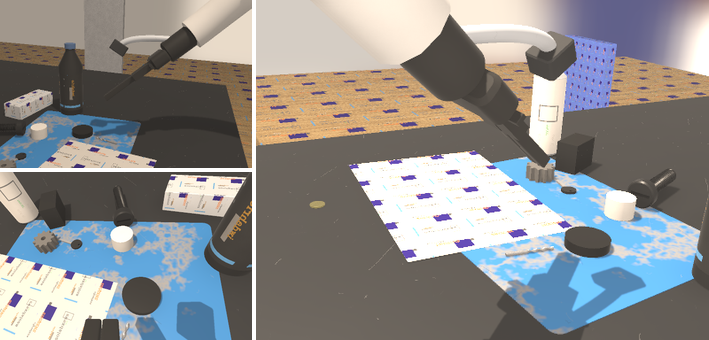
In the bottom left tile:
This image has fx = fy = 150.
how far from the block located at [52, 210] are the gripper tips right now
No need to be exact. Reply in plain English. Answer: The straight-line distance between the gripper tips and the block located at [52, 210] is 26 centimetres.
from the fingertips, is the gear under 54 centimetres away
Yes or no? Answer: yes
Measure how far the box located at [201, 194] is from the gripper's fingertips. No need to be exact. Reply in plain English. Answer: The box located at [201, 194] lies roughly 27 centimetres from the fingertips.
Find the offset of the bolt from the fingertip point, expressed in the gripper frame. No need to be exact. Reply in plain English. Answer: My fingers reach the bolt once I move 2 centimetres right, 7 centimetres up and 20 centimetres forward.
